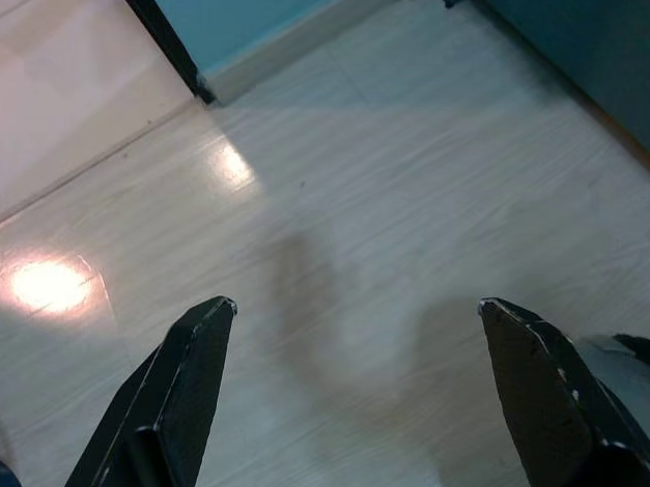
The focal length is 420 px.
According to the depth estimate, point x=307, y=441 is 506 mm from the camera.
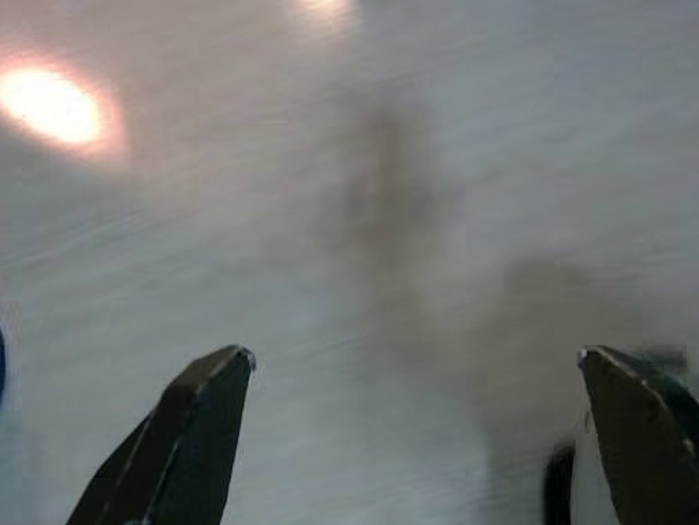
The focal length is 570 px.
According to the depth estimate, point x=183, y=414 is 79 mm from the camera.
